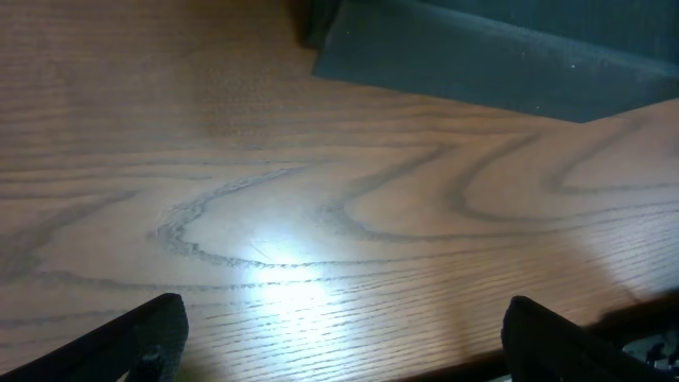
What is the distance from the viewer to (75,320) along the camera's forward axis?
22.3 cm

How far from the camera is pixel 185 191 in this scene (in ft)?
0.728

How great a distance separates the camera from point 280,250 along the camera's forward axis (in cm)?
24.7

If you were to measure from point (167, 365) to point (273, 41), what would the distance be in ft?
0.618

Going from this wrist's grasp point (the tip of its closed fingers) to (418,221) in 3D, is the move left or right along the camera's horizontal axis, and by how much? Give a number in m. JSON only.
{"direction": "right", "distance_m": 0.060}

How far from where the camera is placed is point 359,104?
237 mm

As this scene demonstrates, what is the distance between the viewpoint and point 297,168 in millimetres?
236

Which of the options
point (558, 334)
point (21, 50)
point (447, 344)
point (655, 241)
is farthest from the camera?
point (655, 241)

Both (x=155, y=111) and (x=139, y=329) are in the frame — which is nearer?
(x=139, y=329)

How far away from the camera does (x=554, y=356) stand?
0.237ft

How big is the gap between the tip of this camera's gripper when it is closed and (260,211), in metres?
0.153

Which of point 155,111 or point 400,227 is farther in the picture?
point 400,227

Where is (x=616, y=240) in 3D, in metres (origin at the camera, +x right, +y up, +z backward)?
(0.263, -0.046, -0.326)

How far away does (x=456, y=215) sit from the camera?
27.6 centimetres

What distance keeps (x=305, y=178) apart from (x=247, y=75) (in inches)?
2.99

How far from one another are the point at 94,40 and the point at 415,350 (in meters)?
0.318

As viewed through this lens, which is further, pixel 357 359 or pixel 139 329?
pixel 357 359

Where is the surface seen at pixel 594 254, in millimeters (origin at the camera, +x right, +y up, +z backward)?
(239, -59, -323)

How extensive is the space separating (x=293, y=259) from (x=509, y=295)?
0.658 ft

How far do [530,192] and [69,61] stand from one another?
336 millimetres

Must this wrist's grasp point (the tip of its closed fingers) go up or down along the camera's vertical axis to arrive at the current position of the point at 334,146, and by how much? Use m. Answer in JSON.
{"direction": "up", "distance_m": 0.065}

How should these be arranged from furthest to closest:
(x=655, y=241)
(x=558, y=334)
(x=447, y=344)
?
1. (x=655, y=241)
2. (x=447, y=344)
3. (x=558, y=334)

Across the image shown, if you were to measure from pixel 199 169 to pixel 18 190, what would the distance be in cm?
10.1

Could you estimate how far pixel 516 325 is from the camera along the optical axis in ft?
0.290

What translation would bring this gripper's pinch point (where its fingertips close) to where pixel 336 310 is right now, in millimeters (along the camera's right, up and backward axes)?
(-3, -59, -174)

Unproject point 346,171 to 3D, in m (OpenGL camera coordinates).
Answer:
(0.003, 0.015, -0.246)

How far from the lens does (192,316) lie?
0.793 feet
